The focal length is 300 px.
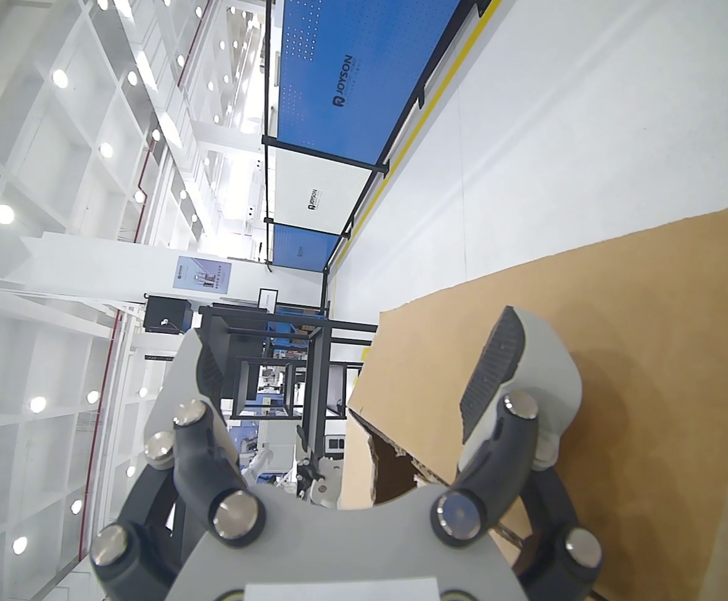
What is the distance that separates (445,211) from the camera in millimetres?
1745

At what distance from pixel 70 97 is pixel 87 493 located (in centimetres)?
554.4

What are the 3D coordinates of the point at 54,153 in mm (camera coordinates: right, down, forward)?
(-3834, -1807, 3418)

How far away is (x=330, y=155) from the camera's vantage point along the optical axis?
2747 mm

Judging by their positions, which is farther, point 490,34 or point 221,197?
point 221,197

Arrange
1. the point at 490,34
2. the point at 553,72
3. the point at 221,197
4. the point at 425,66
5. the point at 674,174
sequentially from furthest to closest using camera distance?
the point at 221,197 → the point at 425,66 → the point at 490,34 → the point at 553,72 → the point at 674,174

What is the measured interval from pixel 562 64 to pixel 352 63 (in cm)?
136.8

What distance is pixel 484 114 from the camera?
1.467 meters

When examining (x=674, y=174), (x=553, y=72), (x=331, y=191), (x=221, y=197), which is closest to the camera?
(x=674, y=174)

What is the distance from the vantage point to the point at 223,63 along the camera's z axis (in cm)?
569.1

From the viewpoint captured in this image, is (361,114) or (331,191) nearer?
(361,114)

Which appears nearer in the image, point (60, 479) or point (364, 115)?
point (364, 115)

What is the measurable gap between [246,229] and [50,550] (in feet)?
18.167

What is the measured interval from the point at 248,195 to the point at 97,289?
314.2cm

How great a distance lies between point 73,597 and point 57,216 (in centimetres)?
495.7

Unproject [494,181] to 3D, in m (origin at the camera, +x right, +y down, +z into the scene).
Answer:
(0.590, -0.527, 1.355)

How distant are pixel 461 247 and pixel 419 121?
126.3 centimetres

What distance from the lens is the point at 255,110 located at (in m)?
5.897

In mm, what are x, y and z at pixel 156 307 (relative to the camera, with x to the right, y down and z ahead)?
(-2605, 133, 3666)

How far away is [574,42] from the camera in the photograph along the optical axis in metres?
0.981

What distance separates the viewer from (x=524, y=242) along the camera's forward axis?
3.780 ft

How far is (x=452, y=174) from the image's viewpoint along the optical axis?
171.9cm

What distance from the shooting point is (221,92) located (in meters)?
5.784
